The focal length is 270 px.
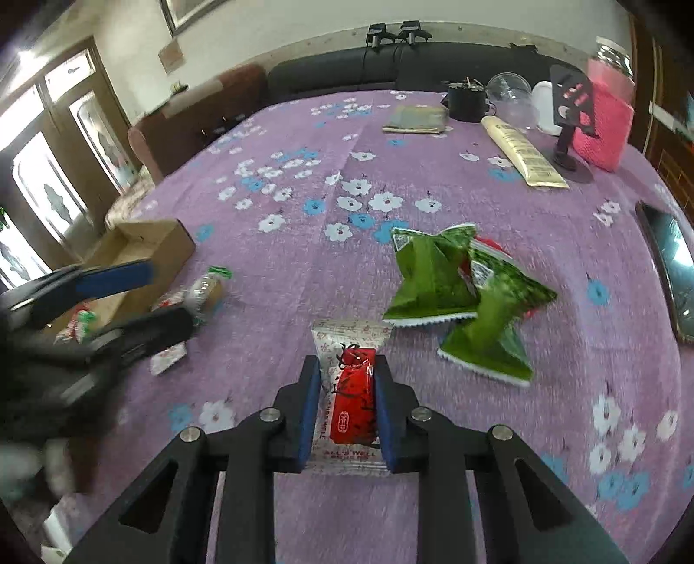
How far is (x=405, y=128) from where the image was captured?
29.1 centimetres

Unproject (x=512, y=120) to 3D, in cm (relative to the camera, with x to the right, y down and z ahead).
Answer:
(24.0, -24.9, 26.8)

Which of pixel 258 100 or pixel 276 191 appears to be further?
pixel 258 100

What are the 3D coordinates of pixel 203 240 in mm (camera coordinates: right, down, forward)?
(-145, -54, 239)

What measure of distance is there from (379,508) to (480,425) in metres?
0.061

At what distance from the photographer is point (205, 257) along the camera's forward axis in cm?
22.0

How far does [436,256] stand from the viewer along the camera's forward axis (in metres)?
0.127

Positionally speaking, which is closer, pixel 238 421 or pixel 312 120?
pixel 238 421

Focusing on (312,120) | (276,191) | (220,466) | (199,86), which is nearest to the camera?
(220,466)

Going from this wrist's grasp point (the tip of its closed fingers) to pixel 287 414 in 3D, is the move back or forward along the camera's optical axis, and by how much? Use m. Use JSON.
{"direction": "back", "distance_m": 0.051}

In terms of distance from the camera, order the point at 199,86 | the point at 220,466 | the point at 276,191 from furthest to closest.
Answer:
1. the point at 199,86
2. the point at 276,191
3. the point at 220,466

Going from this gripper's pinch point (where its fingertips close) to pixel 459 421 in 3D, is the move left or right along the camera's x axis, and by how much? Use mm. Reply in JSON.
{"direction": "right", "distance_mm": 53}

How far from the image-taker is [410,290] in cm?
13.7

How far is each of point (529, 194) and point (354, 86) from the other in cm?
129.8

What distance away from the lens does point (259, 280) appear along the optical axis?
0.611ft

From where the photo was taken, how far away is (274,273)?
187 millimetres

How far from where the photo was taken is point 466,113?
28.6cm

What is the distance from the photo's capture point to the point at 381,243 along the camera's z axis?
0.181 m

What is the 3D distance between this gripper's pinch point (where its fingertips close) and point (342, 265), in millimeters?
73

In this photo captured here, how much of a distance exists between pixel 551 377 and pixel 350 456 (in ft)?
0.361

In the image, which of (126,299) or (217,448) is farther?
(126,299)

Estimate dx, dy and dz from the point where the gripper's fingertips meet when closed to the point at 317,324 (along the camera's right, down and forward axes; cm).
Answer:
(-1.5, -2.1, 0.2)

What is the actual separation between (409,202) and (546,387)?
6.49 inches

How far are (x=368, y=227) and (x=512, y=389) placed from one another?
145mm

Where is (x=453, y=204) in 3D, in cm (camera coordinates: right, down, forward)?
(8.5, -7.1, 19.2)

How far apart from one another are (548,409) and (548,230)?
0.135 metres

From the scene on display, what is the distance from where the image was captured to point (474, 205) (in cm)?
18.7
